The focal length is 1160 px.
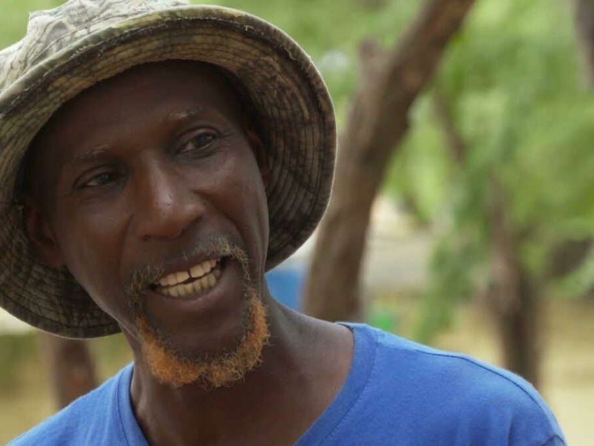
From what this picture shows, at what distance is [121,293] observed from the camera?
2482 mm

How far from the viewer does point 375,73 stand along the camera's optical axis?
17.7 ft

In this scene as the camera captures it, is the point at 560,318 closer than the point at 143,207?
No

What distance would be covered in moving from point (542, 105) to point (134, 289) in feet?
21.9

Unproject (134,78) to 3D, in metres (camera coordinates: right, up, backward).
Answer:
(-0.34, 0.30, -2.44)

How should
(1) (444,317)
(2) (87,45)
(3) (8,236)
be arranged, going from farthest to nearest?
1. (1) (444,317)
2. (3) (8,236)
3. (2) (87,45)

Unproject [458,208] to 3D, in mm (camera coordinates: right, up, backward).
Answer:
(1255, 113, -9022)

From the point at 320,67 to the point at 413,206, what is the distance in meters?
4.61

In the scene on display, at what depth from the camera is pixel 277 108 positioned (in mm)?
2661

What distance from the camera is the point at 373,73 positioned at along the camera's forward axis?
5.41 meters

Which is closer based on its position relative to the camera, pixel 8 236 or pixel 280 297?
pixel 8 236

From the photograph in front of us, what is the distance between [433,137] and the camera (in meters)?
10.5

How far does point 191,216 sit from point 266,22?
456 millimetres

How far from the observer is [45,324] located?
111 inches

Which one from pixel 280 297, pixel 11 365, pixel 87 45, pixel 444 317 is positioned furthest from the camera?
pixel 11 365

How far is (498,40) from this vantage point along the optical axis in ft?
29.2

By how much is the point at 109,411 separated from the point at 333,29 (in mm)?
7468

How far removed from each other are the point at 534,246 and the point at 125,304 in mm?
7974

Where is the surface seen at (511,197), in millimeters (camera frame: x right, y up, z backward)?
(1695, 204, -9182)

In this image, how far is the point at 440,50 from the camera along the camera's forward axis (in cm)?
527

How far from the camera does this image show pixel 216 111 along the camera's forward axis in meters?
2.50

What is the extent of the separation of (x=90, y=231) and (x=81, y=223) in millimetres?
45
